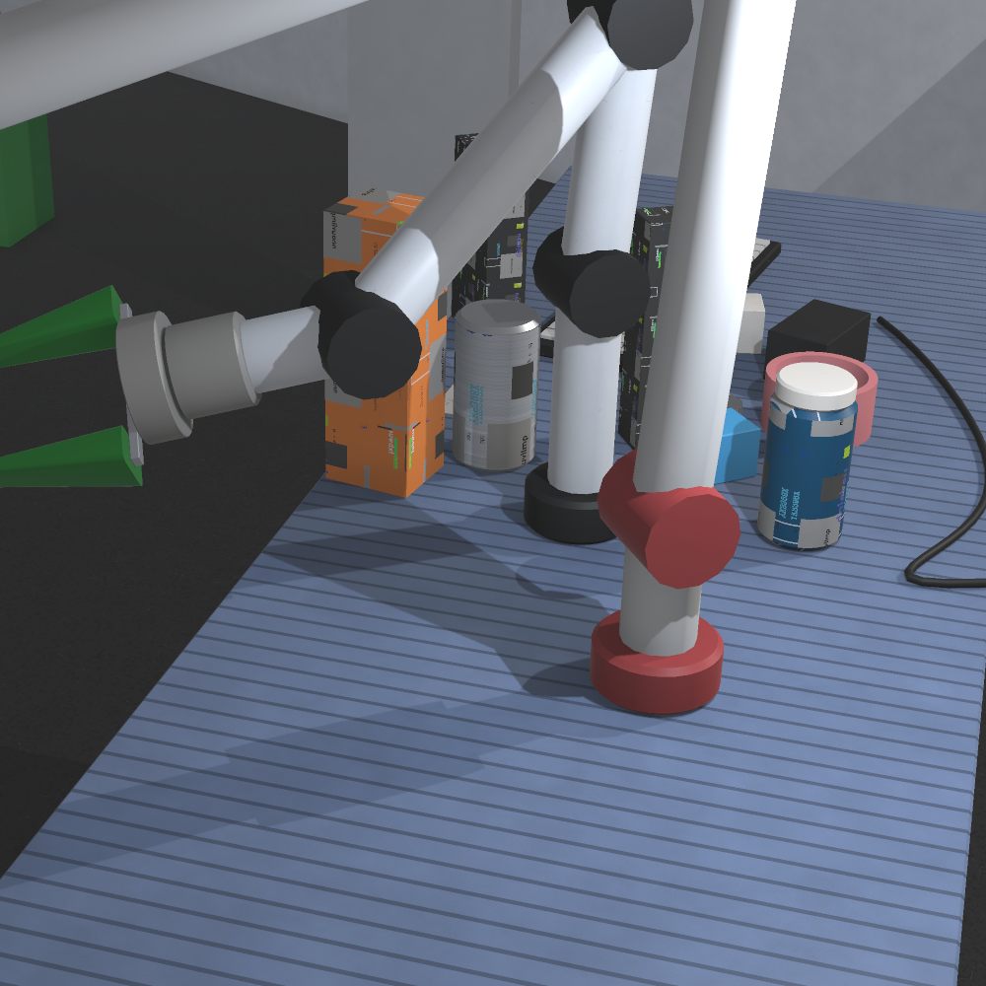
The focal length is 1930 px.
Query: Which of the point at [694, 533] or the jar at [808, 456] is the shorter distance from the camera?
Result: point at [694, 533]
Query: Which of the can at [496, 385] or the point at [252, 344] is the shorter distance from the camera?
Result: point at [252, 344]
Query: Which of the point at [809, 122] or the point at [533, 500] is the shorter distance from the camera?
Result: point at [533, 500]
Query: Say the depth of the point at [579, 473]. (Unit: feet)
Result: 4.6
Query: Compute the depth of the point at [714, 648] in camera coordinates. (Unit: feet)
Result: 4.0
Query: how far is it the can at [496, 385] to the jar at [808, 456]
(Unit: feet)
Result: 0.8
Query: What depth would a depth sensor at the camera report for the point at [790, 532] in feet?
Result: 4.6
